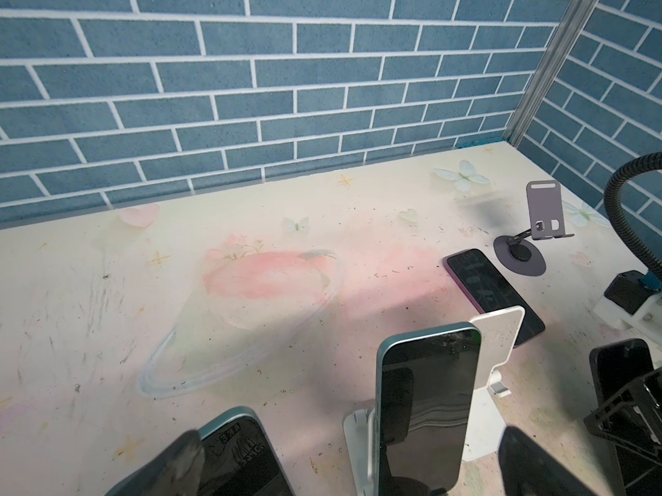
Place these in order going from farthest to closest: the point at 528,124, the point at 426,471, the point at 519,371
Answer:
1. the point at 528,124
2. the point at 519,371
3. the point at 426,471

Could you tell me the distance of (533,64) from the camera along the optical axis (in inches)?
25.74

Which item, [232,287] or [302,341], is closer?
[302,341]

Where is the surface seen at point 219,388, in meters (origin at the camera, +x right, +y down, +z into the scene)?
(-0.117, 0.141, 0.319)

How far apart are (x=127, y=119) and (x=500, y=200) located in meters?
0.641

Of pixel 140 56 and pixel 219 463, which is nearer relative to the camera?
pixel 219 463

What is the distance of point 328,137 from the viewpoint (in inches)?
22.88

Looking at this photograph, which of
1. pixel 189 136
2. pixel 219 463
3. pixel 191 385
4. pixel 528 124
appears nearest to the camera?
pixel 219 463

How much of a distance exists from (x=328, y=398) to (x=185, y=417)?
14.3 cm

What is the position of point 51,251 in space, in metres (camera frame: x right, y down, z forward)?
(-0.371, 0.005, 0.424)

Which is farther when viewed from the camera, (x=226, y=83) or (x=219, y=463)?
(x=226, y=83)

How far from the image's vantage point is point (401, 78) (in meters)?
0.556

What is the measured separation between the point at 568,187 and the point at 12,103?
97.1 centimetres

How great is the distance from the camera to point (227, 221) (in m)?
0.484

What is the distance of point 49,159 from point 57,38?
0.151m

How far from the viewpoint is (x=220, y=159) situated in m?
0.534

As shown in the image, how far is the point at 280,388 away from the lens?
321 millimetres

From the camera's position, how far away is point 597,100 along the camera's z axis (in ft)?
1.960

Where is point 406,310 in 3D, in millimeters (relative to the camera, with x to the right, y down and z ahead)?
(103, 82, 397)

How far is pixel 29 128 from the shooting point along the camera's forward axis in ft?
1.356

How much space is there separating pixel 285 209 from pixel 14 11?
1.125 ft

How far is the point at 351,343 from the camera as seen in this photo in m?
0.361

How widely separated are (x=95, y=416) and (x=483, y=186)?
0.687 meters
